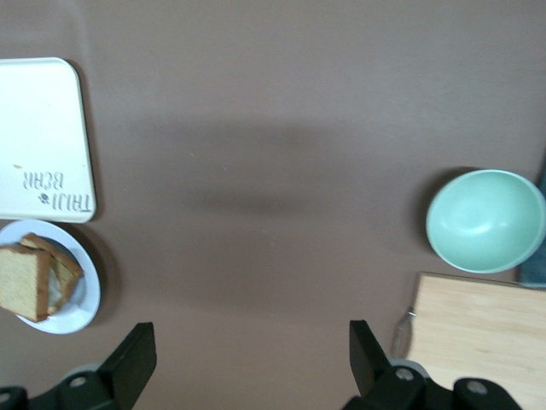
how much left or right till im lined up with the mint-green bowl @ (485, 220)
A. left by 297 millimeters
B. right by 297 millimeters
B
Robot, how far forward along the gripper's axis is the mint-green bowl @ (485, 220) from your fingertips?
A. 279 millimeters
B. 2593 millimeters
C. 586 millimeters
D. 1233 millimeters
A
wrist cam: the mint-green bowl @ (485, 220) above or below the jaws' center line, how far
up by 8 millimeters
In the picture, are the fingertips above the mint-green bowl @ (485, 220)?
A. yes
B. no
B
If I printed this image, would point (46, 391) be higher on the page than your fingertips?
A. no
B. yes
A
